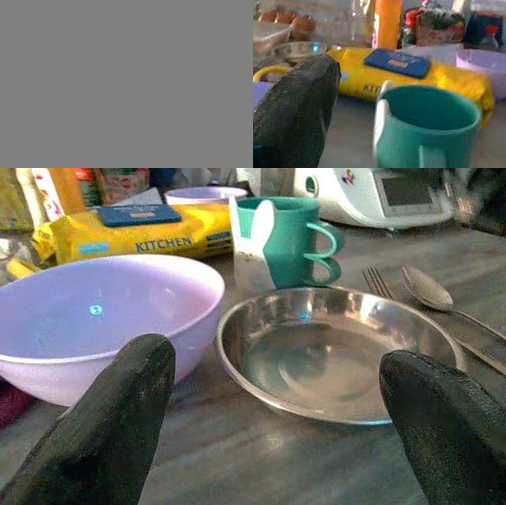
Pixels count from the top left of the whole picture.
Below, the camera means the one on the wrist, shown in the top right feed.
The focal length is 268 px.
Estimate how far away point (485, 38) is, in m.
0.55
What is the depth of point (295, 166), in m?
0.07
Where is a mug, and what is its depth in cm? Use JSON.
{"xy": [422, 159], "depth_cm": 16.9}
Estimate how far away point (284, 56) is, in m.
0.50
